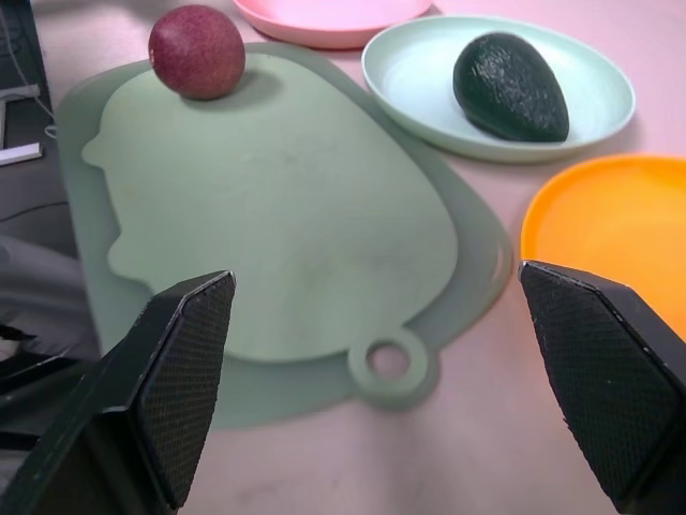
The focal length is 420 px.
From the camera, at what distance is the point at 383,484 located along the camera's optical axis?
0.15 metres

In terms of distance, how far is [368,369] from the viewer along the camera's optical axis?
17.6cm

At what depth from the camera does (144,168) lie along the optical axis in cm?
25.7

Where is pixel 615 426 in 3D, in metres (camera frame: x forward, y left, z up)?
(0.068, -0.045, -0.028)

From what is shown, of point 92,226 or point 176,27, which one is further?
point 176,27

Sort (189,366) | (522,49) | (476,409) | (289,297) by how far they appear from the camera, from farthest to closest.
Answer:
(522,49) > (289,297) > (476,409) > (189,366)

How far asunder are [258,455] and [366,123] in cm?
21.8

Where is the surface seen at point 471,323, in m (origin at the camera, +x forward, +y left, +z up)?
(0.192, -0.061, -0.030)

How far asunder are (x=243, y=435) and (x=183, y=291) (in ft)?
0.33

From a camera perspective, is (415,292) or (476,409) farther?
(415,292)

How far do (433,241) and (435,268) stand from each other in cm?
1.8

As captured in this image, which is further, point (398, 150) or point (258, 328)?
point (398, 150)

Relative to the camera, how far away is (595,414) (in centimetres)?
7.3

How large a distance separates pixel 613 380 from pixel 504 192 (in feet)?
0.65

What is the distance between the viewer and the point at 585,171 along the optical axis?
237 mm

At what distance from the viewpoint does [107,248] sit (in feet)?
0.71

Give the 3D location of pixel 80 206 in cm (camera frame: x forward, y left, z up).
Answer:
(23.6, 14.5, 2.8)

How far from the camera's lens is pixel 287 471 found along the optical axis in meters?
0.15

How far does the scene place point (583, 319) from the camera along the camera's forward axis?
7.6cm

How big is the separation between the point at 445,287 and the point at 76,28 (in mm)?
405

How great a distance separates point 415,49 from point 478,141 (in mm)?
150

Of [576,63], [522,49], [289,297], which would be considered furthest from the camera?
[576,63]

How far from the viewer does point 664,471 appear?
6.0 centimetres
